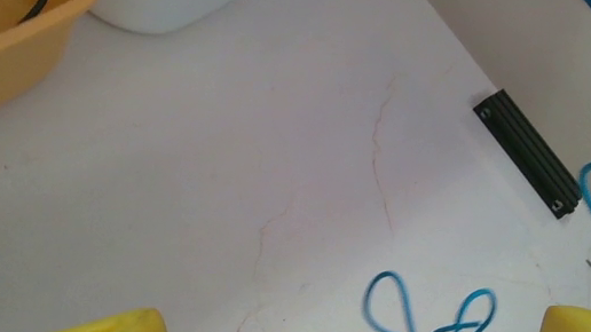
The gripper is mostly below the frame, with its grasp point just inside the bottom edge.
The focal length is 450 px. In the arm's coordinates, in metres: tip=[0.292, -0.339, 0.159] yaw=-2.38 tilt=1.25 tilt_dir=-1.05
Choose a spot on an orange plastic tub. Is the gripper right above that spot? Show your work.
Orange plastic tub: at (17, 54)
Spot straight below the gripper: below the image
Offset right in the image ≈ -0.102 m
Offset up in the image ≈ 0.111 m
Image right, in the arm's axes = (cos(yaw), sin(yaw)) = (cos(-2.38), sin(-2.38)) = (-0.724, -0.690)
Image up, in the arm's axes = (-sin(yaw), cos(yaw)) = (0.690, -0.724)
Move = offset right × image right + offset up × image up = -0.102 × (-0.724, -0.690) + 0.111 × (0.690, -0.724) = (0.150, -0.010) m
Target = tip + move = (0.292, -0.339) + (0.150, -0.010) = (0.442, -0.349) m
Length of the move = √(0.150² + (-0.010)²) = 0.150 m
Lined up (within 0.02 m)? 0.150 ≥ 0.02, so no
